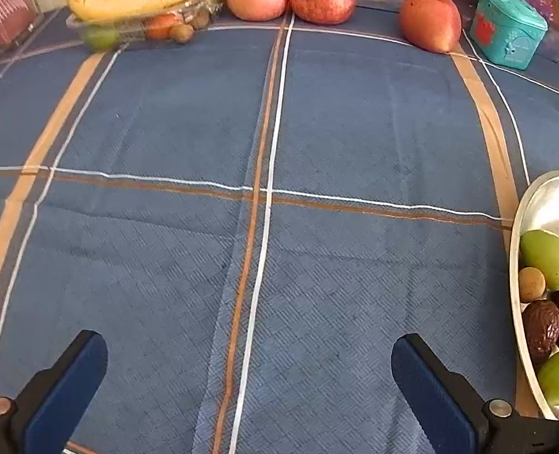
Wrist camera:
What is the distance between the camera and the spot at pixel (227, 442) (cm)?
I'd say 16.9 cm.
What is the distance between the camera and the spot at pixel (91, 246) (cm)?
I'd say 22.5 cm.
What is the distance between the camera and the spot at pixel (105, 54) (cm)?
I'd say 33.8 cm.
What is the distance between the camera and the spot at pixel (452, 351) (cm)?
I'd say 19.2 cm.
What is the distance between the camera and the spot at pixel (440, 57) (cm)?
I'd say 32.4 cm.
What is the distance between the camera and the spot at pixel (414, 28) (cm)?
I'd say 31.1 cm.
